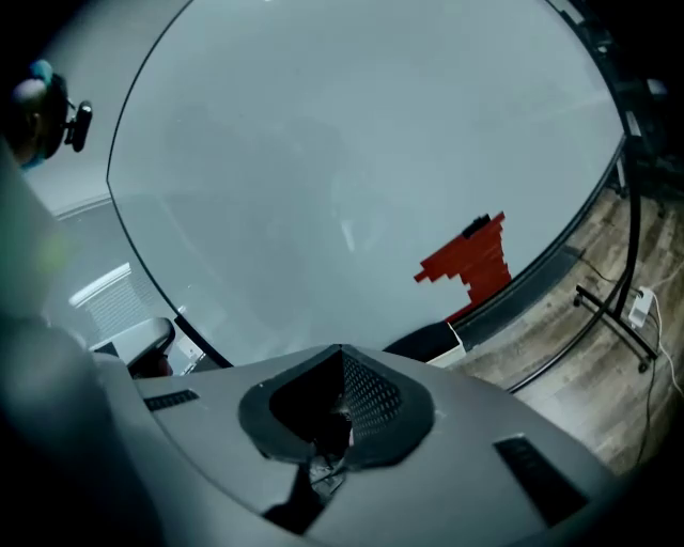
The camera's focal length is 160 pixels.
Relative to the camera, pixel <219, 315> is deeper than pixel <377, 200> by 87mm.
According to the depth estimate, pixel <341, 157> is 120mm from the camera.
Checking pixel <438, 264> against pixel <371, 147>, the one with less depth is pixel <371, 147>.
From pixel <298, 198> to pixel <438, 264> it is 151mm.
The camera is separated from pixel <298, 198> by 139mm.
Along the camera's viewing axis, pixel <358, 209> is 137mm out.
